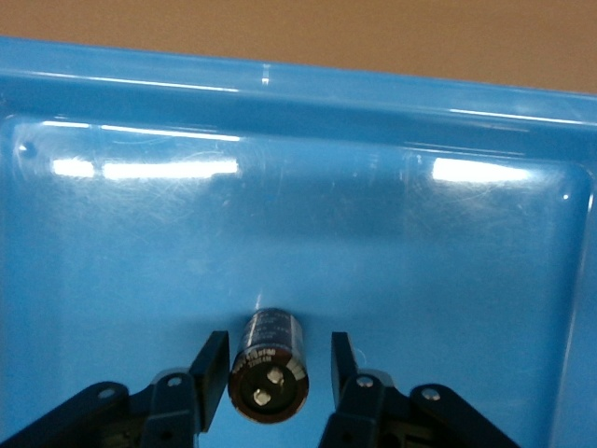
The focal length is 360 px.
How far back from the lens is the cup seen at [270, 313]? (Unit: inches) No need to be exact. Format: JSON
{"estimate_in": null}
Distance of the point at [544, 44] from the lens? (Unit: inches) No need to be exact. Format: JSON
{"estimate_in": 7}
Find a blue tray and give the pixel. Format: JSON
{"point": [393, 242]}
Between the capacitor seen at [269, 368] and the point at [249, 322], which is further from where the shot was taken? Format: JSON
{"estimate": "point at [249, 322]"}
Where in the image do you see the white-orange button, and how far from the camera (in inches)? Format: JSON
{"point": null, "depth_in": null}
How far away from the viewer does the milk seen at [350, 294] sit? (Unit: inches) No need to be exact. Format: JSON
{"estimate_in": null}
